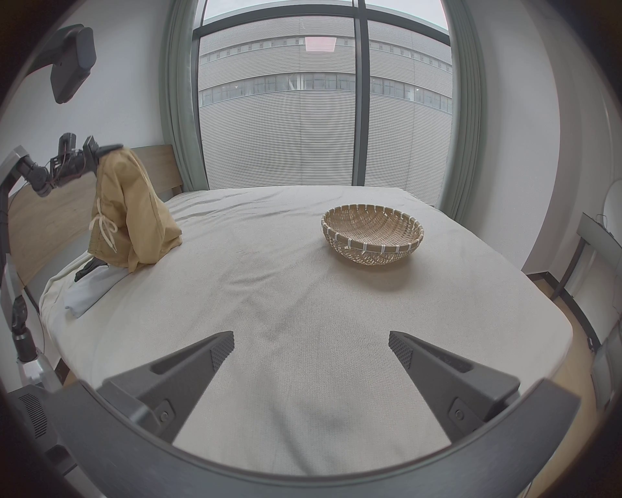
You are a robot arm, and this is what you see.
Is the point at (172, 272) further away from the camera than the point at (393, 160)?
no

Tell me how far into the scene the point at (165, 299) sits, measured from the camera. Tell me briefly.
The distance from the camera to the point at (165, 299) is 11.7 inches.

Give me the direct distance from the point at (165, 299) to the point at (172, 272). Tell me briefly.
The point at (165, 299) and the point at (172, 272) are 4.1 inches apart.

